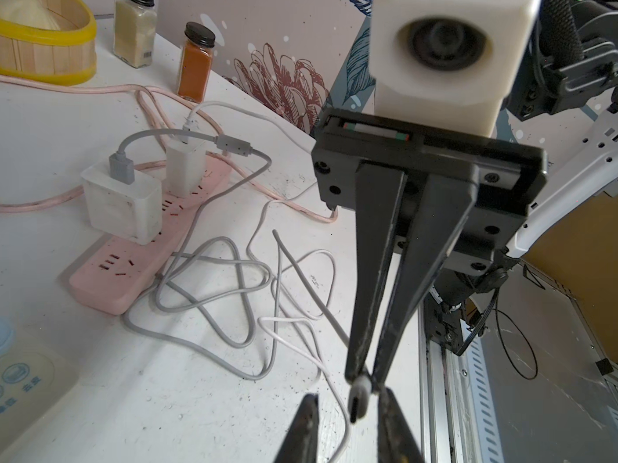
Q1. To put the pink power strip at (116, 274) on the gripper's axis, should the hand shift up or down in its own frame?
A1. down

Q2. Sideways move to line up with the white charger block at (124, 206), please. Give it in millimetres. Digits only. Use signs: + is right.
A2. -191

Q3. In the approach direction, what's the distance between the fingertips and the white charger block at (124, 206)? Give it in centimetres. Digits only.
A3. 18.0

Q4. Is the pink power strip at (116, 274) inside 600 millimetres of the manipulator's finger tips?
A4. yep

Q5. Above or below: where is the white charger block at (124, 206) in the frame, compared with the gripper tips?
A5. above

